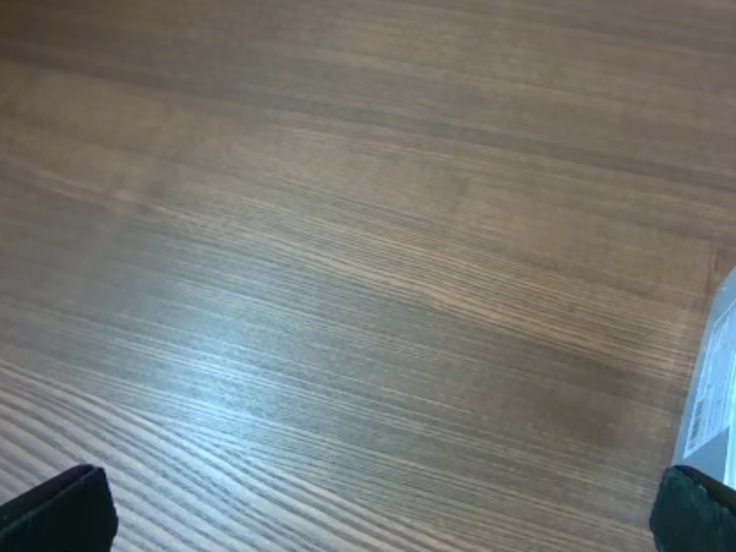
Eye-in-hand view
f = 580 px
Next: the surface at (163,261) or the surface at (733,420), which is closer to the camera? The surface at (733,420)
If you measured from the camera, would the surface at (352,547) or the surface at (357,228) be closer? The surface at (352,547)
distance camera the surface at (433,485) Around 0.295 m
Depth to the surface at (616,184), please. Around 0.381 m
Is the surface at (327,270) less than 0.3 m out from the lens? No
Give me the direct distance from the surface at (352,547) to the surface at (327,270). Around 0.162 m
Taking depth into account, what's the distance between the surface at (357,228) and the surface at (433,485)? Around 0.169 m
